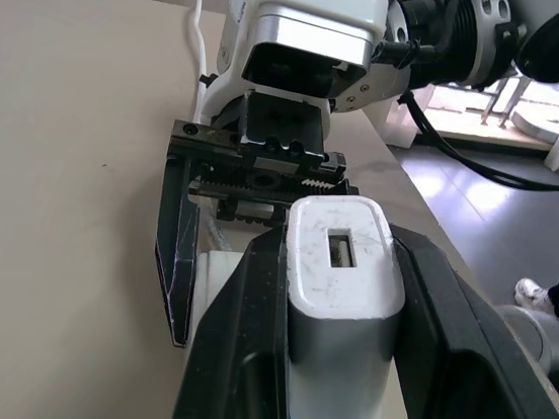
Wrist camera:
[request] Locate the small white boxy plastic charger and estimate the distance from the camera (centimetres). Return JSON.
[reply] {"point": [336, 289], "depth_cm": 7.2}
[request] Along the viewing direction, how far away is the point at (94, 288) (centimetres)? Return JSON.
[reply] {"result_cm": 17.1}
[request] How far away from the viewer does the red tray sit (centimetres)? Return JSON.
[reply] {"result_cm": null}
